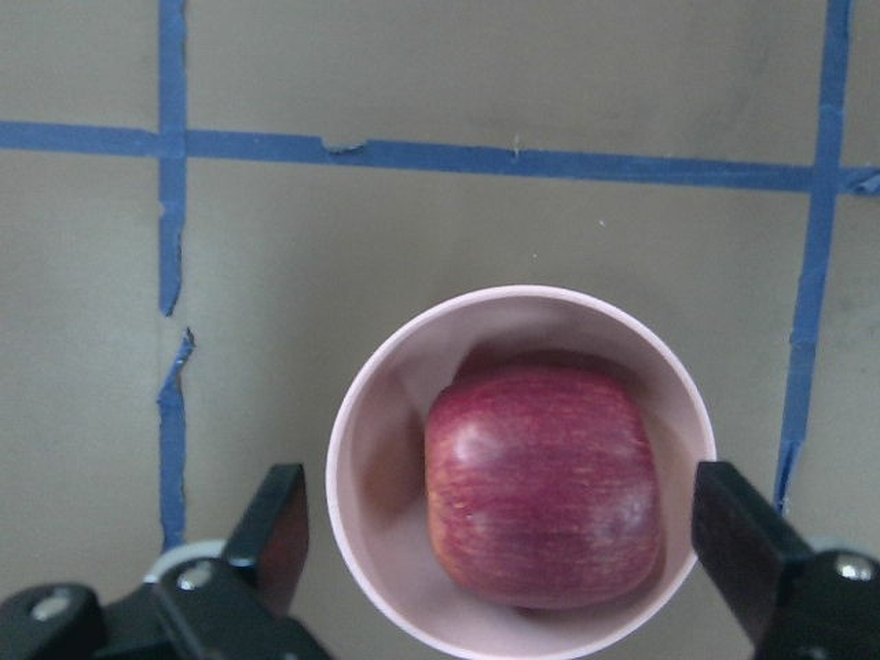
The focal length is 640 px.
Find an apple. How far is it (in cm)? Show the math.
Location: (542, 487)
Opposite edges: (536, 364), (548, 608)
Apparent size = √((548 - 536)² + (608 - 364)²) = 244 px
True size ≈ 7.2 cm
Distance = focal length × true size / apparent size = 640 × 7.2 / 244 = 18.9 cm
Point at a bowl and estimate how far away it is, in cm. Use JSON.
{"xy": [481, 329], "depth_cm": 22.1}
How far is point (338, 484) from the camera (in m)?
0.19
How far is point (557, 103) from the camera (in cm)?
23.4
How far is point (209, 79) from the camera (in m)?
0.23
